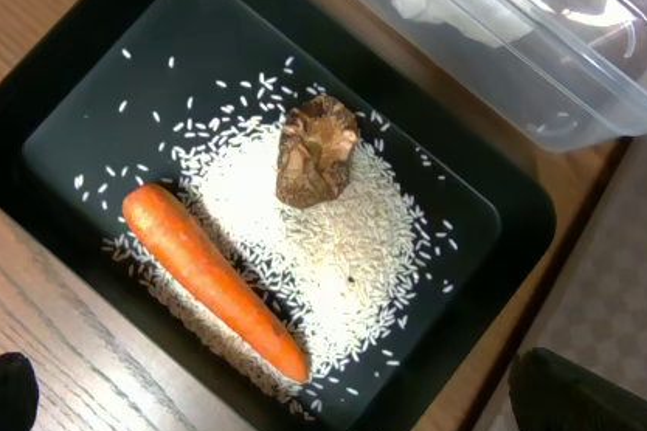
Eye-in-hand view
- If the orange carrot gets towed away from the middle of the image, which side goes first, right or left?
A. right B. left
- B
- With pixel columns counted from the left edge, is the orange carrot's column minus the centre column negative or positive?
A. negative B. positive
- A
